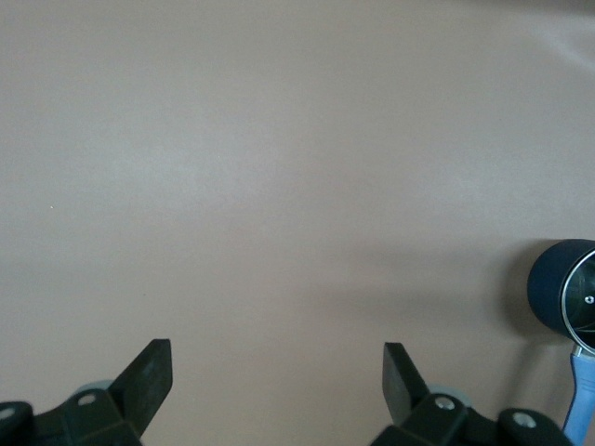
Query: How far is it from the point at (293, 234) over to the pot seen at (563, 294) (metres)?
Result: 0.402 metres
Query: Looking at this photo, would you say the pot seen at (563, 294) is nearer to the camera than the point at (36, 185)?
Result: yes
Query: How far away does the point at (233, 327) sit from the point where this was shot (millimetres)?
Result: 600 millimetres
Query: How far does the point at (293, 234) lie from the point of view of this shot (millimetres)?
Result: 591 millimetres
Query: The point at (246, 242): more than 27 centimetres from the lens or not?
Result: yes
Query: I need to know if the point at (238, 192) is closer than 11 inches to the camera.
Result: no
